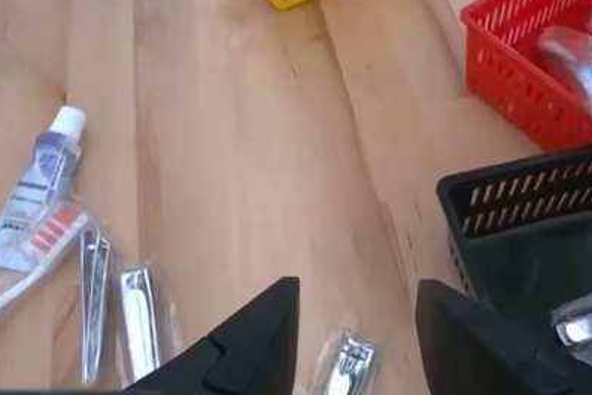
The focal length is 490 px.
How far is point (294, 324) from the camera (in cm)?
9.4
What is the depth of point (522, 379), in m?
0.062
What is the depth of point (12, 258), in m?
0.269
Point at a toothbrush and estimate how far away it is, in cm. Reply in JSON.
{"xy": [49, 240], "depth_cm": 26.8}
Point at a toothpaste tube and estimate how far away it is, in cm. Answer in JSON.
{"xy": [43, 187], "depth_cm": 27.7}
